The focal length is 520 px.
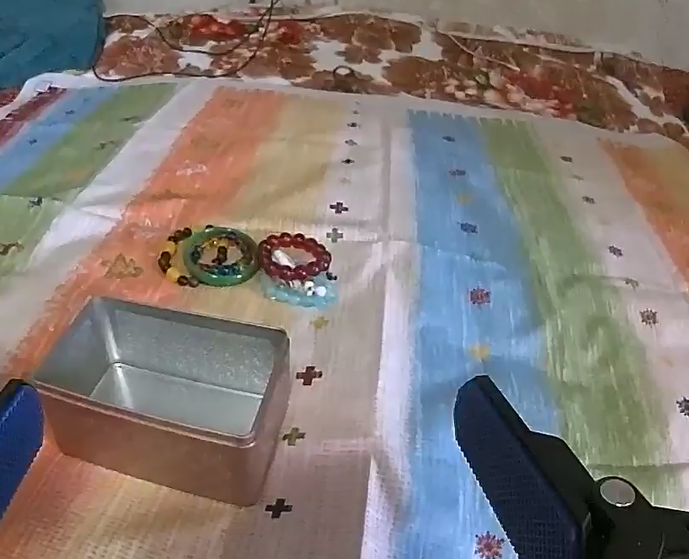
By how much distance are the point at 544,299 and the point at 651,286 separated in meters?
0.153

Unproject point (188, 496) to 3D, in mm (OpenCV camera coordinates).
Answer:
(-91, 135, 291)

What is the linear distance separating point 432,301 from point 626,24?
0.961 m

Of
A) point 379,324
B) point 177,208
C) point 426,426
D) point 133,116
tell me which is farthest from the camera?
point 133,116

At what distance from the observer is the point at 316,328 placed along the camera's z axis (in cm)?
42.3

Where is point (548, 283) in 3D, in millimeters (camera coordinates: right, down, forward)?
(203, 6, 489)

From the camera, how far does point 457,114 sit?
0.820 m

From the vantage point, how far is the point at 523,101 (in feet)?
2.890

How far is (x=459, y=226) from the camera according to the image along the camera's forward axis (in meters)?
0.554

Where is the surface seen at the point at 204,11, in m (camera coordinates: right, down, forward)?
(-0.312, -0.630, 1.072)

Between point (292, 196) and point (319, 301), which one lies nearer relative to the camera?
point (319, 301)

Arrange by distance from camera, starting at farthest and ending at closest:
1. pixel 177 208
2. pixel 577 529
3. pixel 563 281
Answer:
pixel 177 208
pixel 563 281
pixel 577 529

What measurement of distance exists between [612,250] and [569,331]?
173 millimetres

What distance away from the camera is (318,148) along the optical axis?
668mm

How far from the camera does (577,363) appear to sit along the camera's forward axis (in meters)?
0.412

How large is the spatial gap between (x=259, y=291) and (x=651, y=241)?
0.484m

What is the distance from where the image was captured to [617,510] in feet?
0.233

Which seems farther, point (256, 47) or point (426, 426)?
point (256, 47)

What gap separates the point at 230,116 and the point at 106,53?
44.5cm

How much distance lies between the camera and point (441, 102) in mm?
854

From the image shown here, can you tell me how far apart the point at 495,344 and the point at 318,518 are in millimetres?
217

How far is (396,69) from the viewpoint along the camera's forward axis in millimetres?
922

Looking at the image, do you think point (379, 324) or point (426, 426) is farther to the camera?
point (379, 324)
